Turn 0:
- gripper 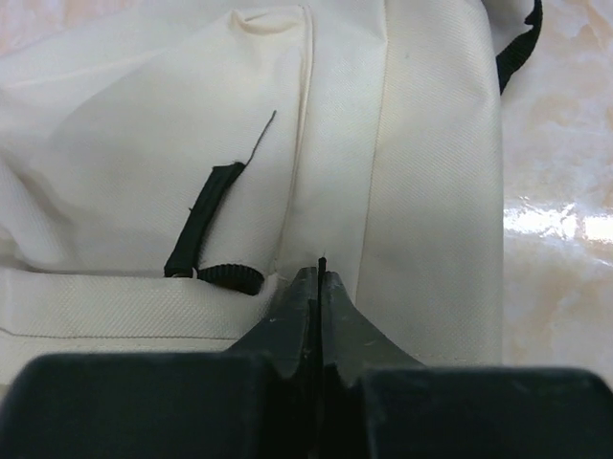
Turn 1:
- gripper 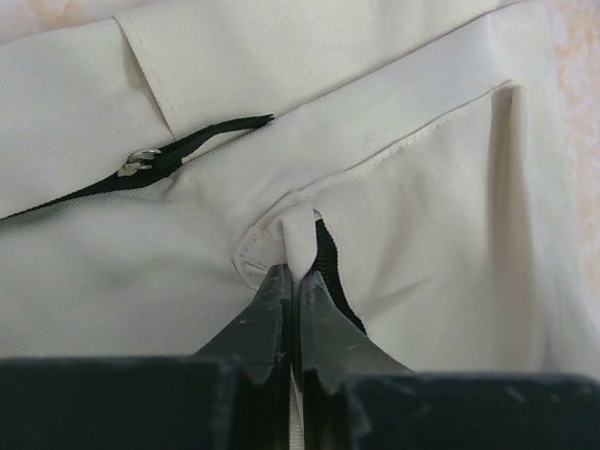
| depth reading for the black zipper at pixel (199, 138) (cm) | 15.6 |
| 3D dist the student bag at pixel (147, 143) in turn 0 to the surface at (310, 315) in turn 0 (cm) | 11.7 |
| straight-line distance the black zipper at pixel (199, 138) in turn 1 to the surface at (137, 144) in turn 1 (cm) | 2.1 |
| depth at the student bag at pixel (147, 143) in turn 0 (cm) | 17.6 |
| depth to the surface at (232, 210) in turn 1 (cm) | 16.2 |
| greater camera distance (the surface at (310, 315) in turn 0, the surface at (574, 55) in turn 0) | surface at (574, 55) in turn 0 |
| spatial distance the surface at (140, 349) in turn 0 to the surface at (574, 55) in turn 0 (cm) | 21.0 |
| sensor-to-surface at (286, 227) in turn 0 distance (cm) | 16.1 |
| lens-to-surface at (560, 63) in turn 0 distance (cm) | 18.1 |
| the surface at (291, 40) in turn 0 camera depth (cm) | 19.3 |
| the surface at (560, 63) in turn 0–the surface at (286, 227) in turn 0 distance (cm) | 14.4 |
